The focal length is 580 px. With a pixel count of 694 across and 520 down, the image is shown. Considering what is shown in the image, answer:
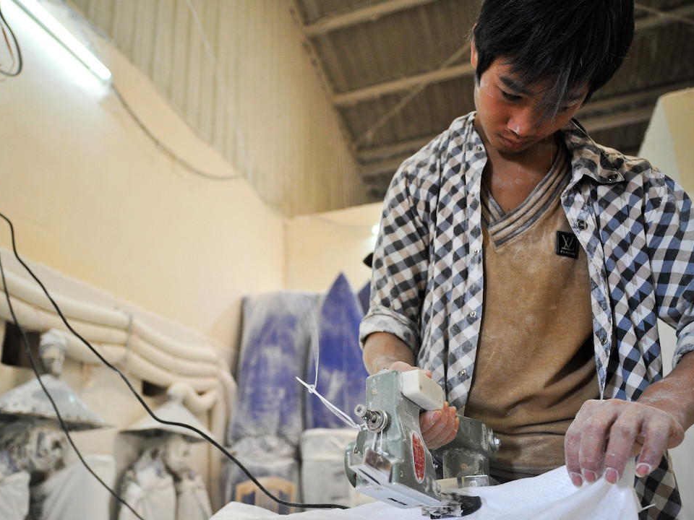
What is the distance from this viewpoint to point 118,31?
2.65 meters

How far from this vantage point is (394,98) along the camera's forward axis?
20.1 ft

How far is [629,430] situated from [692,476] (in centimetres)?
193

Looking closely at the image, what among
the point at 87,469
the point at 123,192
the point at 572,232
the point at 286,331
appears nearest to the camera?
the point at 572,232

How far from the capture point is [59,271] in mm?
2050

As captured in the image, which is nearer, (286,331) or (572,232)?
(572,232)

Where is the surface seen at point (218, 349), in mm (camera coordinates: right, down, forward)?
(-701, 487, 3129)

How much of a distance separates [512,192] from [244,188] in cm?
286

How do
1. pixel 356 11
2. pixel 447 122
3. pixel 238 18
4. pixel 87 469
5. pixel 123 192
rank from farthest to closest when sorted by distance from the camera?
1. pixel 447 122
2. pixel 356 11
3. pixel 238 18
4. pixel 123 192
5. pixel 87 469

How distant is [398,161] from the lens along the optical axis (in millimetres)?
6746

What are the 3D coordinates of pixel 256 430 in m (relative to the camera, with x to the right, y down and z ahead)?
(-0.45, 0.84, 2.85)

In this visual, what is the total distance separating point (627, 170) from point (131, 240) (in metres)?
2.03

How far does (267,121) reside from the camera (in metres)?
4.39

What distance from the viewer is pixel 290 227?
4479mm

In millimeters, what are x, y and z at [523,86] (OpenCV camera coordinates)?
(276, -274, 940)

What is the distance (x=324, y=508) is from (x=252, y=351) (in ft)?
7.10

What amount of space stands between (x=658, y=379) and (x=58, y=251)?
191 cm

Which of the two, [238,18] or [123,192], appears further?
[238,18]

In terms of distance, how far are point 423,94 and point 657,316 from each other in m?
5.31

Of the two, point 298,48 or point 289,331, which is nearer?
point 289,331

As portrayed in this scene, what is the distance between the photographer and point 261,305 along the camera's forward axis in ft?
11.0

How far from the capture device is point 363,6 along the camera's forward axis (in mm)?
5269

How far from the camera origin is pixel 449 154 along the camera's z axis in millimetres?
1166
